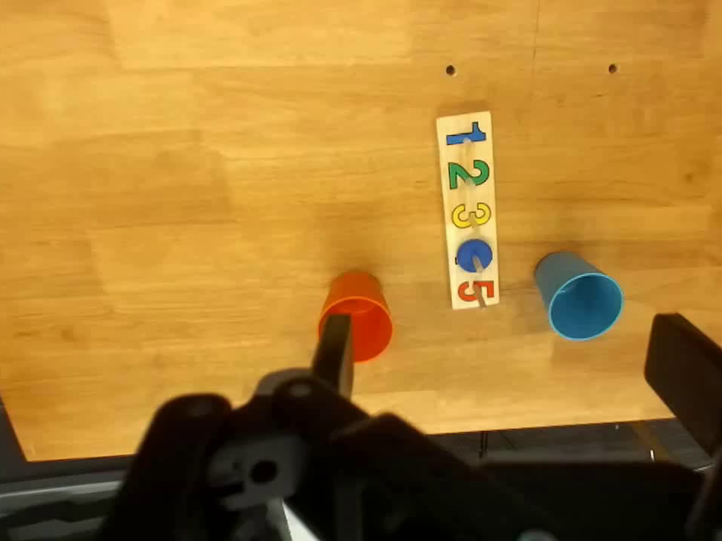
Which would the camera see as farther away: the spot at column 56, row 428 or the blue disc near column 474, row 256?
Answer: That's the spot at column 56, row 428.
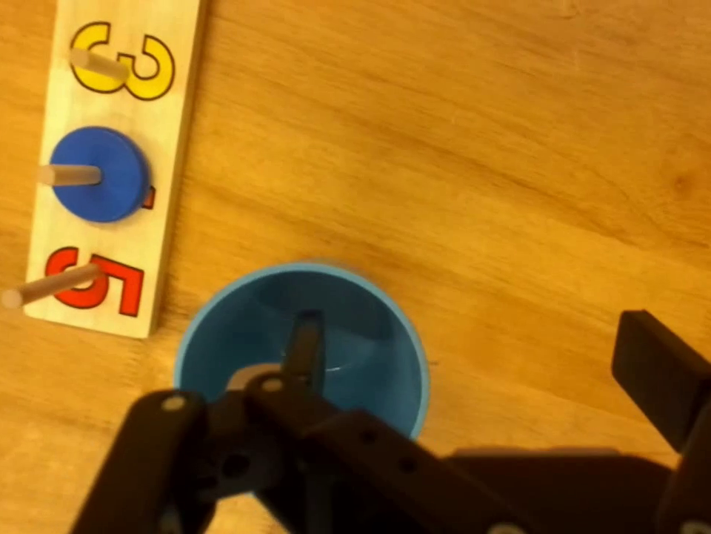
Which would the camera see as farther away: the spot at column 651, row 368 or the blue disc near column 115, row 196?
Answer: That's the blue disc near column 115, row 196.
